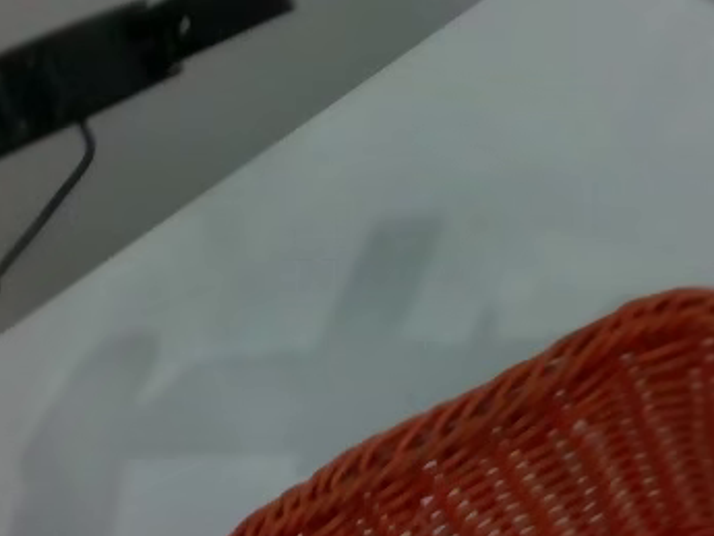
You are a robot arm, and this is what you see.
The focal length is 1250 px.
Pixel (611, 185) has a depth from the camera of 22.6 inches.
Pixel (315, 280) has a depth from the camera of 25.1 inches.
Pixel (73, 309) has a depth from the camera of 28.9 inches.
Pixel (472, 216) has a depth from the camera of 24.0 inches.
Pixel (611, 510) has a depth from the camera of 17.4 inches.
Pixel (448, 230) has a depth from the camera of 24.1 inches.
